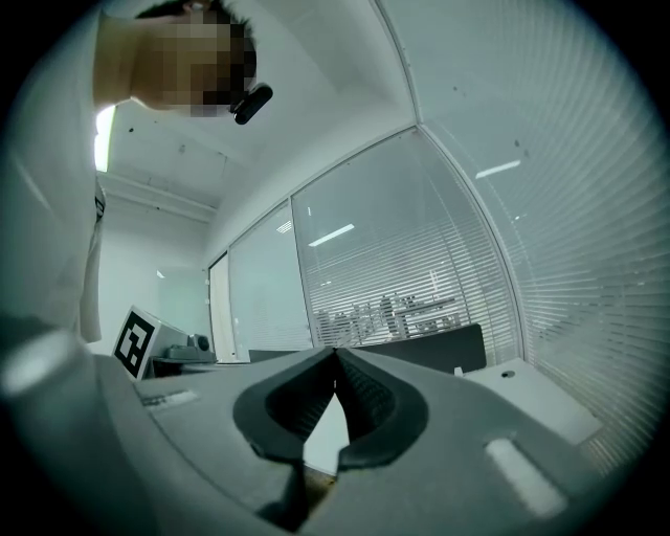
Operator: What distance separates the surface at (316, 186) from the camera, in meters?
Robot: Around 1.258 m.
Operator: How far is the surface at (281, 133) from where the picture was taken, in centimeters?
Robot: Its depth is about 173.6 cm.
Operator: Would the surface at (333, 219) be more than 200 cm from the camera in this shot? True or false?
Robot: False
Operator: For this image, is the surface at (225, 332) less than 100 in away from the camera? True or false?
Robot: True
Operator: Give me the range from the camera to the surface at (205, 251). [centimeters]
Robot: Depth: 237.7 cm.
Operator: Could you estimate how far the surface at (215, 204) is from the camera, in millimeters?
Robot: That's 2394 mm.
